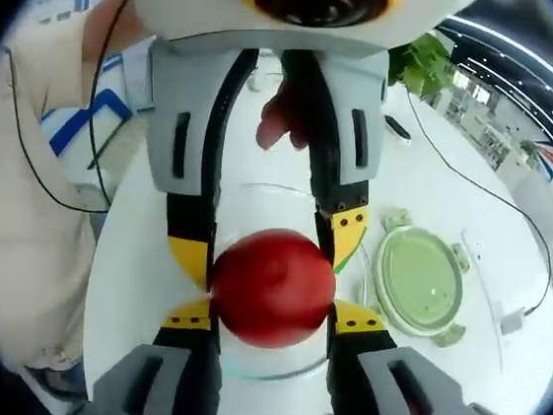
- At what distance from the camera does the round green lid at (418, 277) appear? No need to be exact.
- around 21 centimeters
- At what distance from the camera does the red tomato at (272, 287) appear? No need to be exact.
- around 9 centimeters
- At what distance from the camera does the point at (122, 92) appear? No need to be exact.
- around 141 centimeters
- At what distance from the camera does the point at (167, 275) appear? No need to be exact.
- around 19 centimeters
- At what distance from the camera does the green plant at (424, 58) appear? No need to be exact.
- around 27 centimeters
